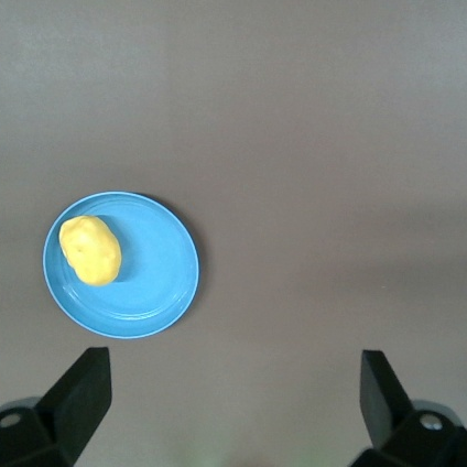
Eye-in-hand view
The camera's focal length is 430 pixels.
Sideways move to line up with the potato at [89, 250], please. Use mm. 199 millimetres left, more or less.
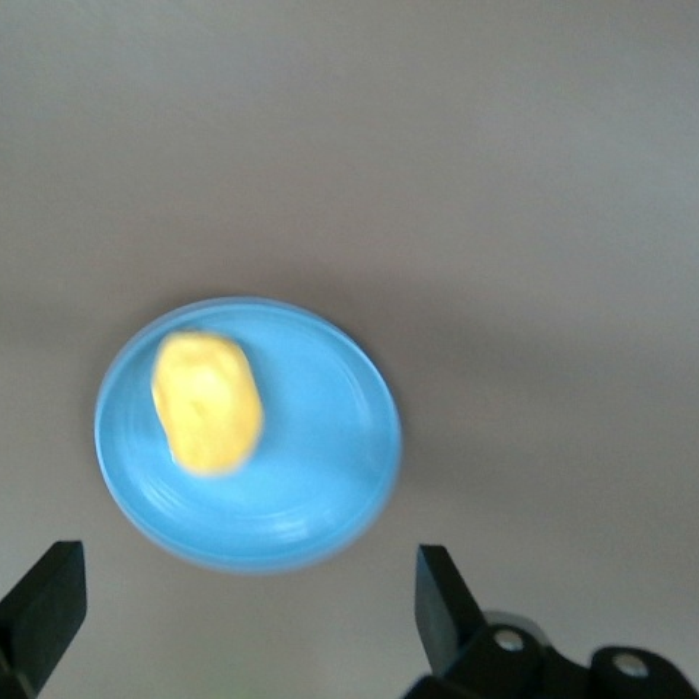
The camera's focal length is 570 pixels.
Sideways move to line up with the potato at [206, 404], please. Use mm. 37 millimetres left, more or less.
